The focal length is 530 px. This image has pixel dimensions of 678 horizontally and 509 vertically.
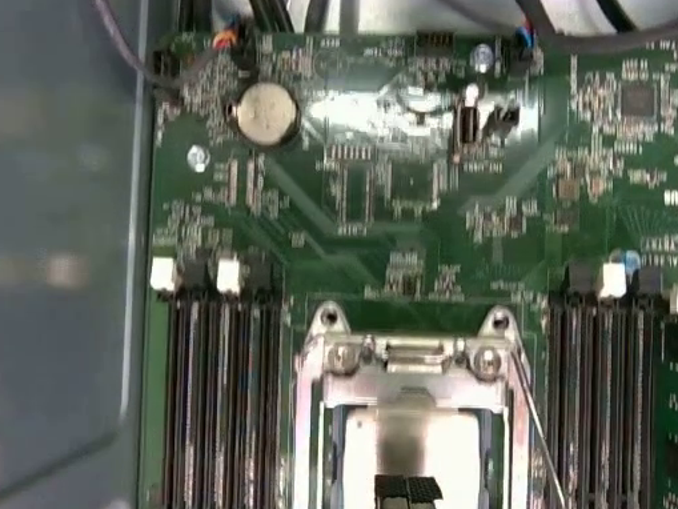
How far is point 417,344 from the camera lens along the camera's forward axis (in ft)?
0.54

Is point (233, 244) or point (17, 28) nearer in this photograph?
point (17, 28)

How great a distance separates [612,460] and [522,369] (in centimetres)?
4.0

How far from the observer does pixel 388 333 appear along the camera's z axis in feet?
0.56

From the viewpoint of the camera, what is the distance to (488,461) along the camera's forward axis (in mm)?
165

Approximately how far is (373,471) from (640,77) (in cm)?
15.5

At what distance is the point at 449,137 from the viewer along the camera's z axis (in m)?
0.18

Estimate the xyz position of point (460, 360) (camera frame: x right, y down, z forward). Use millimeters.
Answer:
(38, 34, 164)

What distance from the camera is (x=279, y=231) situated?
7.03 inches

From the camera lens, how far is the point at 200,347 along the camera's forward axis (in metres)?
0.17

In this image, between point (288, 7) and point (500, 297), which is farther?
point (288, 7)

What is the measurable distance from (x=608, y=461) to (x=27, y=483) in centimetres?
16.4

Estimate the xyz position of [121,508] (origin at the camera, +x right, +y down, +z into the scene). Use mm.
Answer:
(-70, 82, 170)

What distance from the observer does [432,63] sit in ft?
0.58

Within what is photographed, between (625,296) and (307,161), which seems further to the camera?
(307,161)

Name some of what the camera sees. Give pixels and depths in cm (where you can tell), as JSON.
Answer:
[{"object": "thin wire locking lever", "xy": [541, 436]}, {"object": "coin battery", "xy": [264, 113], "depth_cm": 17.5}, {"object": "cpu cover", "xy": [401, 359], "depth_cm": 16.6}, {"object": "grey case wall", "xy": [32, 280], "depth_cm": 12.9}]

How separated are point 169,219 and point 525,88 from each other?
0.418 ft

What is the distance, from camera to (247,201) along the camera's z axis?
0.18m
